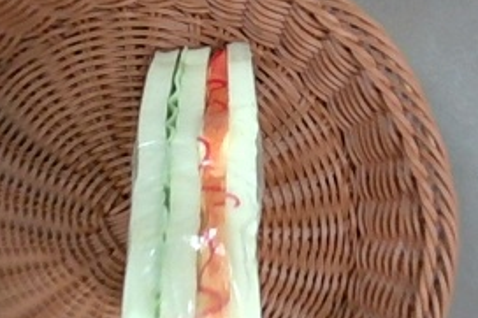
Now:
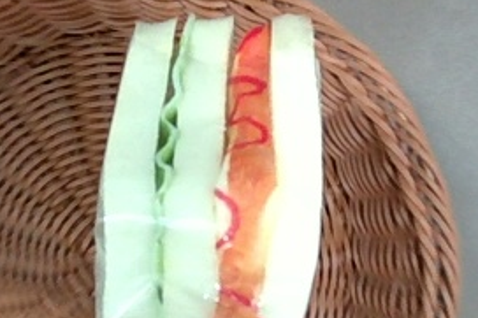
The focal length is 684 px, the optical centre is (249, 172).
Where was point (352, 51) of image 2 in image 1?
[364, 27]
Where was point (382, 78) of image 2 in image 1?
[390, 52]
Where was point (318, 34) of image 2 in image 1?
[333, 9]
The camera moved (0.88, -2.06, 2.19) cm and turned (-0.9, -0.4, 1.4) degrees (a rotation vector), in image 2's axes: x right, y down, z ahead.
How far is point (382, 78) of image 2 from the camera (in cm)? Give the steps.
In image 1: (390, 52)
Lens distortion: small
With the camera's turn undone = (390, 52) rotated by (0.9, 0.4, -1.4) degrees = (392, 37)
Shift in y = 37 − 78 = -41 px
Pixels from centre = 37 − 172 = -135 px
Depth = (focal length × move down − pixels from centre × move ahead) / shift = (684 × (-2.06) − (-135) × 2.19) / (-41) = (-1409.04 − (-295.65)) / (-41) = -1113.39 / (-41) = 27.2 cm
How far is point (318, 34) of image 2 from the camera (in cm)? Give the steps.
In image 1: (333, 9)
Lens distortion: small
With the camera's turn undone = (333, 9) rotated by (0.9, 0.4, -1.4) degrees = (334, -5)
Shift in y = -5 − 34 = -39 px
Pixels from centre = -5 − 172 = -177 px
Depth = (focal length × move down − pixels from centre × move ahead) / shift = (684 × (-2.06) − (-177) × 2.19) / (-39) = (-1409.04 − (-387.63)) / (-39) = -1021.41 / (-39) = 26.2 cm
